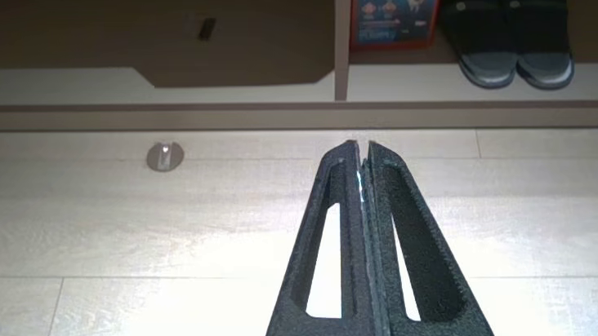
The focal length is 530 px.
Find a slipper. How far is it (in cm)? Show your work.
Position in the image: (474, 28)
Edges: (444, 32), (502, 12)
Size in the image = sqrt((502 - 444)**2 + (32 - 12)**2) = 61 px
True size ~ 9.6 cm
Depth = focal length * true size / size in the image = 530 * 9.6 / 61 = 83.4 cm
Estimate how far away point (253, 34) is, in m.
0.87
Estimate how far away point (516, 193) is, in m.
0.81
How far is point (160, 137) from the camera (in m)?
0.86
